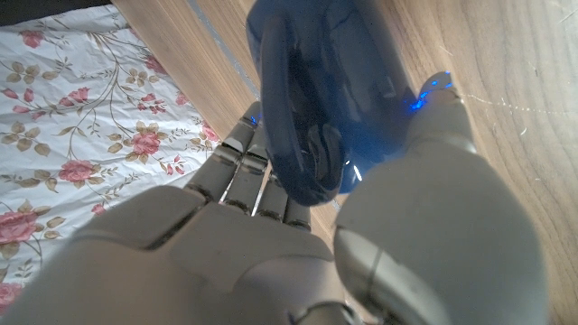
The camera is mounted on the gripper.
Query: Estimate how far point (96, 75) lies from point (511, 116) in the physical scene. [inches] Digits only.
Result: 28.3
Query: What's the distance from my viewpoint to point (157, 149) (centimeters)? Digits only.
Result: 49.2
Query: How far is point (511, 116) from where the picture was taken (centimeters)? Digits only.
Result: 18.6
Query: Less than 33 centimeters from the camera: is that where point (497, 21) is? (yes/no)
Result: yes
